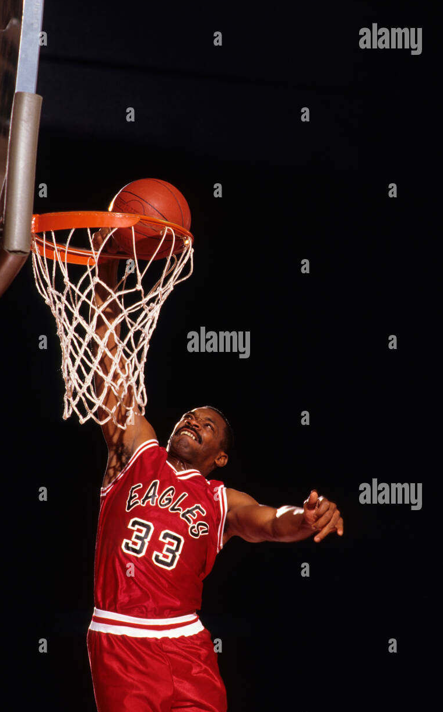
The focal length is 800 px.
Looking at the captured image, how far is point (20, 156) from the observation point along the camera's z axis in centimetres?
178

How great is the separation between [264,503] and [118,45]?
115 inches

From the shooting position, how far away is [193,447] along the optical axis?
3984 mm

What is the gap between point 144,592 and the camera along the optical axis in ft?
11.5

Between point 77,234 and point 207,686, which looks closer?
point 207,686

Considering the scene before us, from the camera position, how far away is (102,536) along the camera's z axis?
368 cm

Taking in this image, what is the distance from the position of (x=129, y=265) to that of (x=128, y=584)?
4.67ft

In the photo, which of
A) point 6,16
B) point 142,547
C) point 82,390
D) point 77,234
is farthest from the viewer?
point 77,234

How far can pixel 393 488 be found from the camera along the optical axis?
496 centimetres

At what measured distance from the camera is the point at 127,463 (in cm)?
379

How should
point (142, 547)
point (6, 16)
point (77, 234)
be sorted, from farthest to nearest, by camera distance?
point (77, 234) → point (142, 547) → point (6, 16)

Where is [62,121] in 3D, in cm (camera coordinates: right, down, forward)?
(-95, -140, 483)

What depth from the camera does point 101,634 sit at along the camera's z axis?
11.4ft

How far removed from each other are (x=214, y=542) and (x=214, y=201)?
2.27 m

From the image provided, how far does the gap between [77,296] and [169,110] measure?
7.13 feet

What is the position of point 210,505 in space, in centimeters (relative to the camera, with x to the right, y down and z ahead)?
(-5, 72, 386)

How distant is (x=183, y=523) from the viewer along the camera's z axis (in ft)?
12.2

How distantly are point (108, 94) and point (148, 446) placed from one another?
2.33 meters

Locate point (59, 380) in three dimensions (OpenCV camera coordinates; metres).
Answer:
(-0.96, 0.14, 4.75)

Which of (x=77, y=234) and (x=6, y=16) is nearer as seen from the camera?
(x=6, y=16)

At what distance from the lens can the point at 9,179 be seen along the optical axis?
177 cm

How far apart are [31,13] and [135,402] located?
1.96m

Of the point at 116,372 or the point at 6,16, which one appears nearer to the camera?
the point at 6,16
